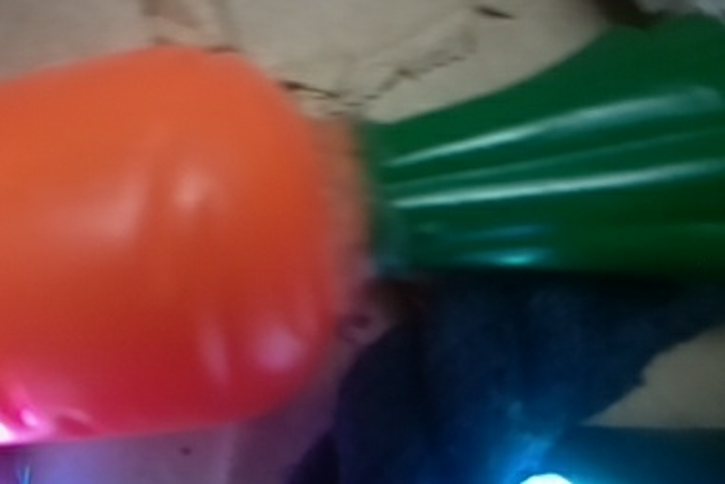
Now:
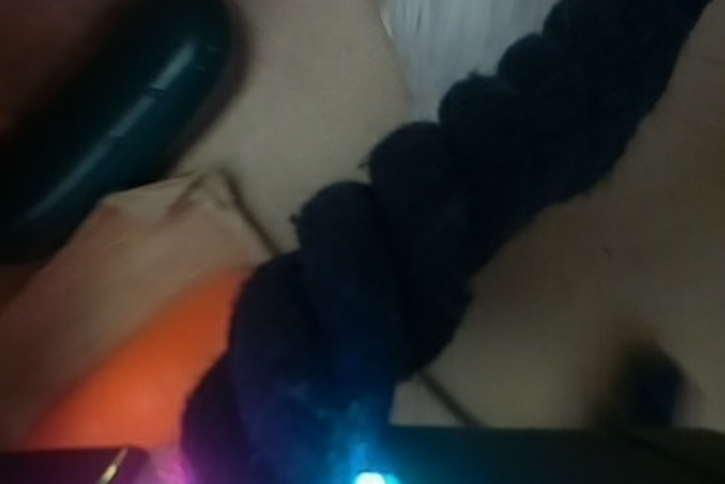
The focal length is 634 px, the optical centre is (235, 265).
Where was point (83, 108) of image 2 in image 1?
out of view
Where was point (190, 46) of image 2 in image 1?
out of view
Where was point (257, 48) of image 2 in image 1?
out of view
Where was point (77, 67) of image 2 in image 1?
out of view
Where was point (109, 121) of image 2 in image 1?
out of view
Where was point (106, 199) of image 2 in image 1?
out of view
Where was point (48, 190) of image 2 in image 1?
out of view
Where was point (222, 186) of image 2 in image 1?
out of view
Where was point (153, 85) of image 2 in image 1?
out of view
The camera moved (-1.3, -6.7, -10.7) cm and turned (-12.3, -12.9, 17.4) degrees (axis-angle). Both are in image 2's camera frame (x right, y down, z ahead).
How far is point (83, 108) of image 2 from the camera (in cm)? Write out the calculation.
Same point in image 1: out of view, so can't triangulate
Estimated depth ≈ 12.9 cm
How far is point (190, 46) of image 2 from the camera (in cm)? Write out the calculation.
Same point in image 1: out of view, so can't triangulate
Estimated depth ≈ 12.4 cm
